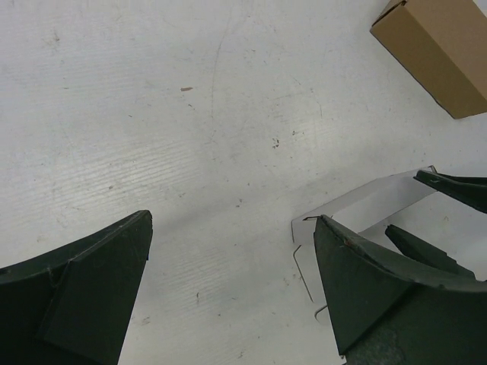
Query: right of the claw: the brown cardboard box at <437, 37>?
A: Yes B: No
Result: A
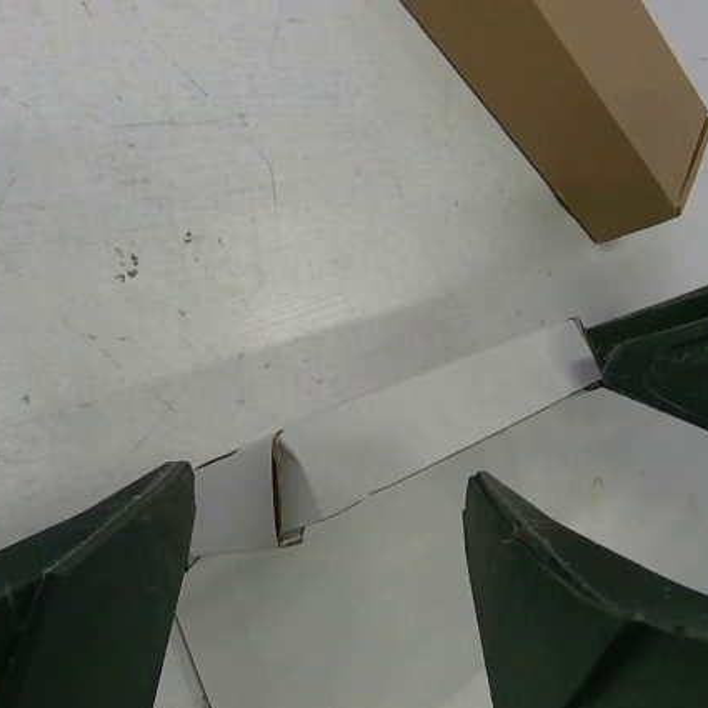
Query: right of the claw: the brown cardboard box at <582, 82>?
A: No B: Yes
Result: B
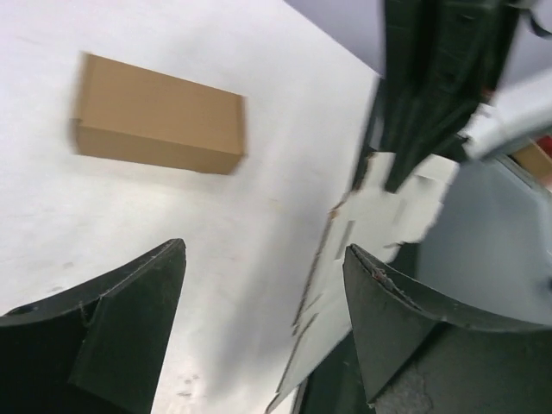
Query: right of the claw: the brown cardboard box at <139, 116>?
A: No B: Yes
Result: A
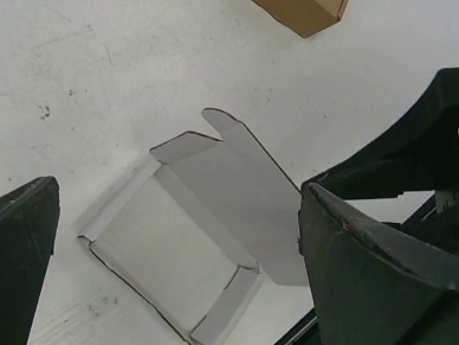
Query: right of the claw: the paper box at <204, 197>?
A: Yes B: No
Result: A
